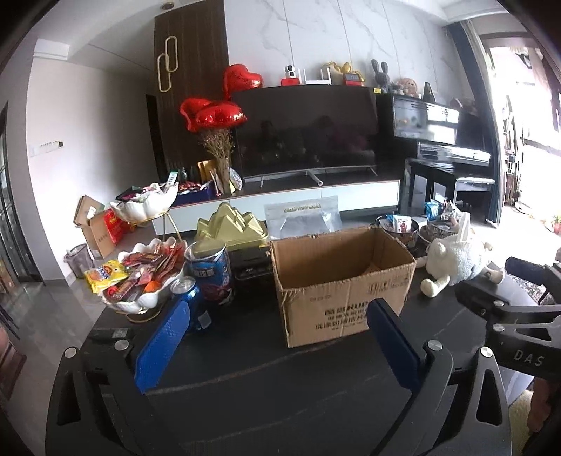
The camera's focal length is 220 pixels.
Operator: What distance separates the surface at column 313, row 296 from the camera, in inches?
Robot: 11.8 in
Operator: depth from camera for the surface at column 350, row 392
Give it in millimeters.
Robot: 265 mm
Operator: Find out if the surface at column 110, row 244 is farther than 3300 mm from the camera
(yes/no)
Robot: No
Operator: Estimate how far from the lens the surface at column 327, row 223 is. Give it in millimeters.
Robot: 595 mm
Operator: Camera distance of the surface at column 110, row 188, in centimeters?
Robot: 207.1 cm
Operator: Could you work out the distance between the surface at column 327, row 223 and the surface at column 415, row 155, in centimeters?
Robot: 122.9 cm
